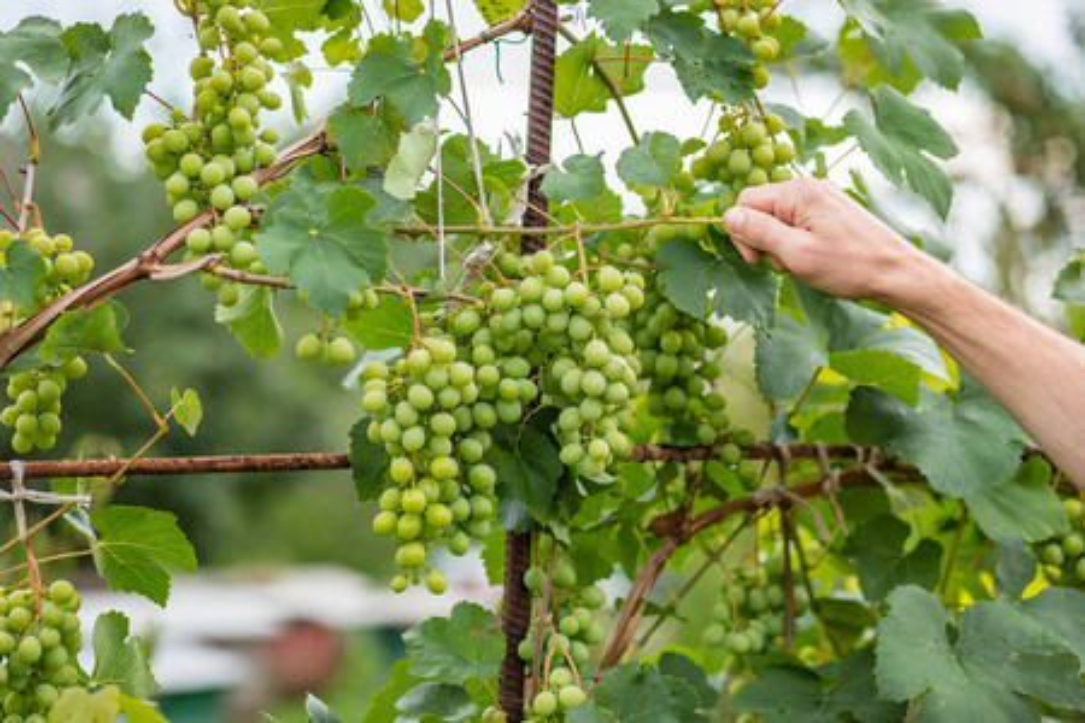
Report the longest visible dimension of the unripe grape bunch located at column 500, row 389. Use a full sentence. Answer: In the real world, the longest dimension of the unripe grape bunch located at column 500, row 389 is about 7.5 in.
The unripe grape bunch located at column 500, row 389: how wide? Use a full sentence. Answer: The physical width of the unripe grape bunch located at column 500, row 389 comes out to 4.7 in.
